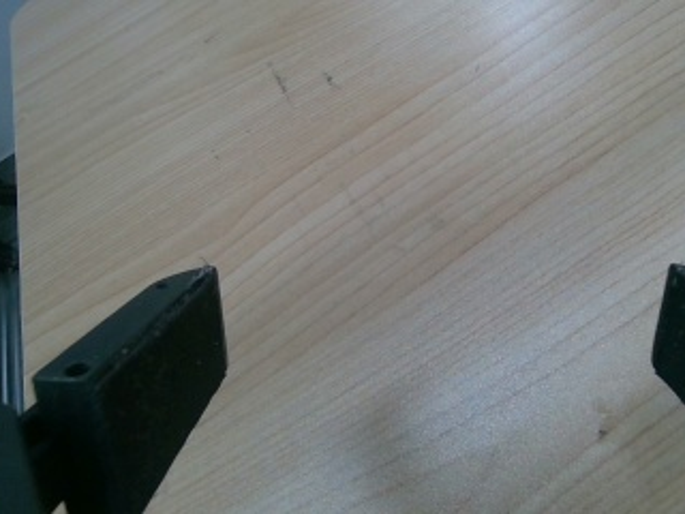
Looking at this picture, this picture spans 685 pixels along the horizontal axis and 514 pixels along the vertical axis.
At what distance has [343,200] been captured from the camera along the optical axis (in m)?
0.184

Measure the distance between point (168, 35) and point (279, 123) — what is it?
0.435ft

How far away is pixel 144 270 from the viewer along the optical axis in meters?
0.204

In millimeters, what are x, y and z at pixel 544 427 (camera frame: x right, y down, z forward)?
(55, 47, 122)

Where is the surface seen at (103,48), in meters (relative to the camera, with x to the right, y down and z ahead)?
(-0.154, -0.136, 0.317)

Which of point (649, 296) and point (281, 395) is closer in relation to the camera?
point (649, 296)

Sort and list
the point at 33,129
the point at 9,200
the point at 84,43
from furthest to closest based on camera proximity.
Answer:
the point at 9,200, the point at 84,43, the point at 33,129

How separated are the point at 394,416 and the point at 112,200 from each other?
176 mm

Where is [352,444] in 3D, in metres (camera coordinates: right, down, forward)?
(0.003, 0.056, 0.139)

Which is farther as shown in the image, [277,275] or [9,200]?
[9,200]

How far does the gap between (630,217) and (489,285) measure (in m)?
0.050

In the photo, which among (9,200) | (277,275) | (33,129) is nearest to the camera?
(277,275)

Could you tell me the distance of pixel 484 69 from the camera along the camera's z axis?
190 mm

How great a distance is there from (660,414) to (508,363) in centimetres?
4.0

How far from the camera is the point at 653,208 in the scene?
5.40 inches

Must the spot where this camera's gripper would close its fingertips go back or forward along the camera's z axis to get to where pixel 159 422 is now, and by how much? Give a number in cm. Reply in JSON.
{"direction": "back", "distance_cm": 3.6}

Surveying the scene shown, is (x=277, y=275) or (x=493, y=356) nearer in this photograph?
(x=493, y=356)

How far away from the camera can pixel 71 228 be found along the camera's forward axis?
0.236 m

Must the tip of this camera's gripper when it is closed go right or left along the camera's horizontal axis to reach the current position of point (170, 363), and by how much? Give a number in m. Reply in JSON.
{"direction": "left", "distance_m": 0.049}

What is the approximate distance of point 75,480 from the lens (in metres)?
0.065

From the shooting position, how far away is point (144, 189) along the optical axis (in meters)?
0.230

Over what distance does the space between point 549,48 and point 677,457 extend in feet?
0.510

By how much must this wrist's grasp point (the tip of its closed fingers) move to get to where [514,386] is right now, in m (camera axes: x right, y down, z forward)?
(0.029, 0.030, 0.017)

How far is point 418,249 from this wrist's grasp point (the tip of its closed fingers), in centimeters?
5.1

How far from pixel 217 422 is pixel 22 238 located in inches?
6.27

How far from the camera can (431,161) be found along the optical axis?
0.580 ft

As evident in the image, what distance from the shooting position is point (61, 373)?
0.064 meters
